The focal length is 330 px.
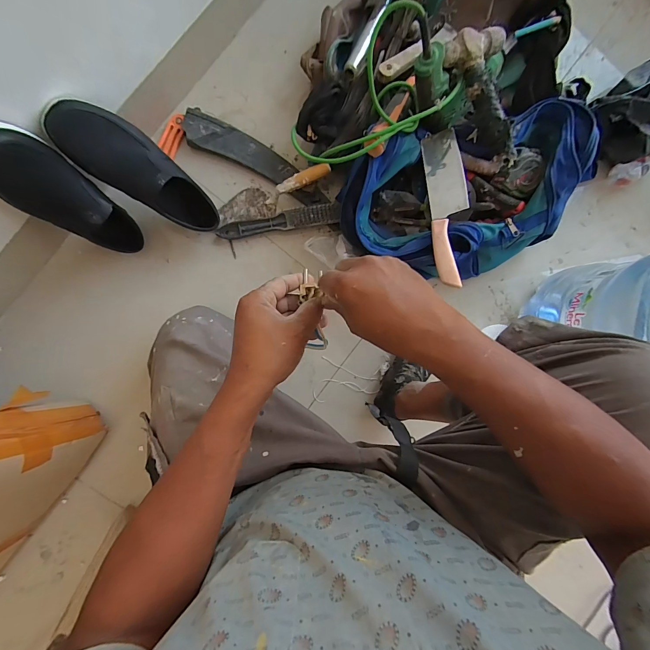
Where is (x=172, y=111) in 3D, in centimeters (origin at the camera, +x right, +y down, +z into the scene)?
(-28.9, -40.5, 63.9)

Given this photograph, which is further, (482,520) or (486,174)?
(486,174)

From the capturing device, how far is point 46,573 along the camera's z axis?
63.9 centimetres

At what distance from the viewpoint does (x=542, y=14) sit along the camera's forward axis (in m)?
0.577

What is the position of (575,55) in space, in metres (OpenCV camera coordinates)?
(0.545, -0.583, 0.727)

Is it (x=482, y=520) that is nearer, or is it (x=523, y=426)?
(x=523, y=426)

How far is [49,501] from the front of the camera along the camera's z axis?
0.595 metres

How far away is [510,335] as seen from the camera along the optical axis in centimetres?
46.0

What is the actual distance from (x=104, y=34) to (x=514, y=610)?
0.750 meters

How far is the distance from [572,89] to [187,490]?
1023 millimetres

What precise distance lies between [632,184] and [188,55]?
963 millimetres

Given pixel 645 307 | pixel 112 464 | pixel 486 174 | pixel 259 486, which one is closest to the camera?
pixel 259 486

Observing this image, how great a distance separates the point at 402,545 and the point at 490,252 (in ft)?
1.924

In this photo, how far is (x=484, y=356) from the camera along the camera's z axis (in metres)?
0.255

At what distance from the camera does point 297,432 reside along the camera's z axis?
1.455ft

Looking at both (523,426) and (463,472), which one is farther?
(463,472)

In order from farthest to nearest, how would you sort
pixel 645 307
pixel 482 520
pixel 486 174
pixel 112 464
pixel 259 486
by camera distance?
pixel 112 464 > pixel 486 174 > pixel 645 307 > pixel 259 486 > pixel 482 520

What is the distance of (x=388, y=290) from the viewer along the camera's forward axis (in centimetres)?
26.5

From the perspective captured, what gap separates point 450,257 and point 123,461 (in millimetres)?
751

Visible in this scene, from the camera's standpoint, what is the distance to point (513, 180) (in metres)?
0.603

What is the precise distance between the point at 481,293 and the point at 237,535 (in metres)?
0.675

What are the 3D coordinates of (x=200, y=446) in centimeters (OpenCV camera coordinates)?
(-10.6, 10.3, 28.5)

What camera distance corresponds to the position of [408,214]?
671mm
